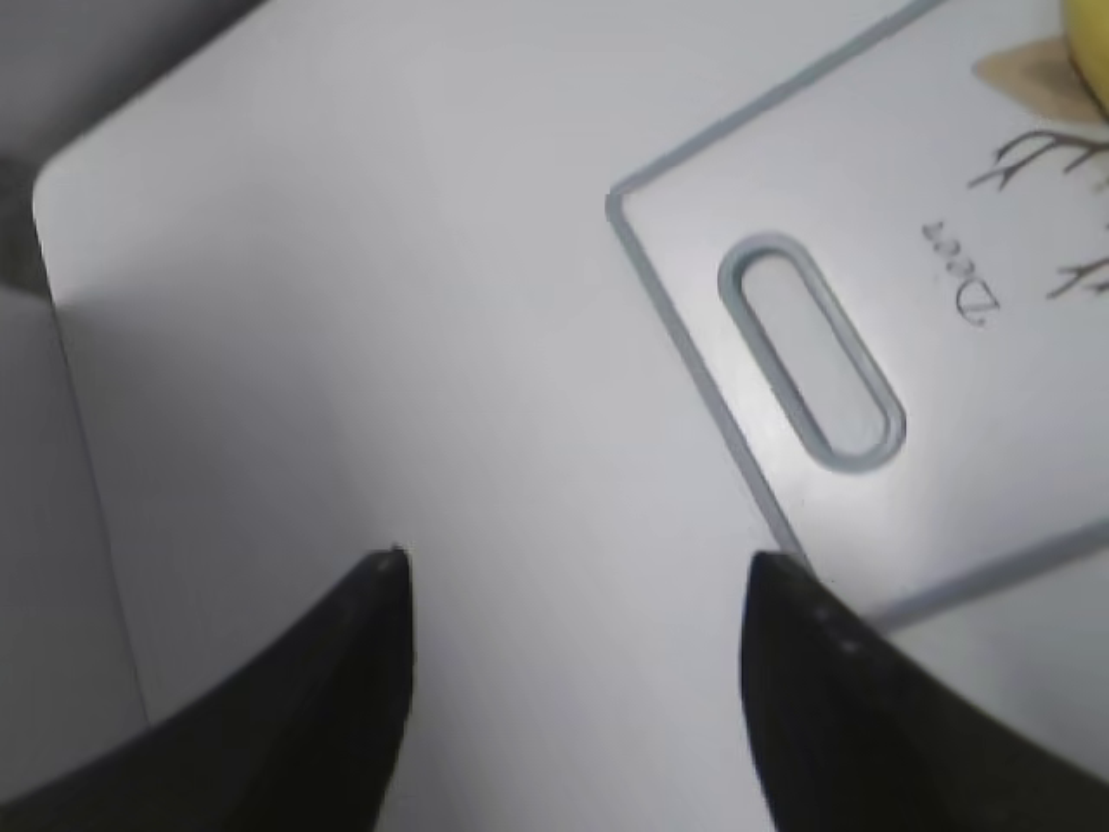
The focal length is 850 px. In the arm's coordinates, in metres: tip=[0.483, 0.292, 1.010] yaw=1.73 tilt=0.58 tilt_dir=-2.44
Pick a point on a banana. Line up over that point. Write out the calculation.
Banana: at (1092, 39)
Going straight down, the gripper lands at: (750, 533)
Offset right in the image ≈ 0.122 m
Offset up in the image ≈ 0.174 m
Image right, in the arm's axes = (cos(yaw), sin(yaw)) = (cos(1.73), sin(1.73)) = (-0.159, 0.987)
Image up, in the arm's axes = (-sin(yaw), cos(yaw)) = (-0.987, -0.159)
Move = offset right × image right + offset up × image up = 0.122 × (-0.159, 0.987) + 0.174 × (-0.987, -0.159) = (-0.191, 0.093) m
Target = tip + move = (0.483, 0.292) + (-0.191, 0.093) = (0.292, 0.385) m
Distance to move = √((-0.191)² + 0.093²) = 0.212 m
Lined up before the move (within 0.02 m)? 0.212 ≥ 0.02, so no
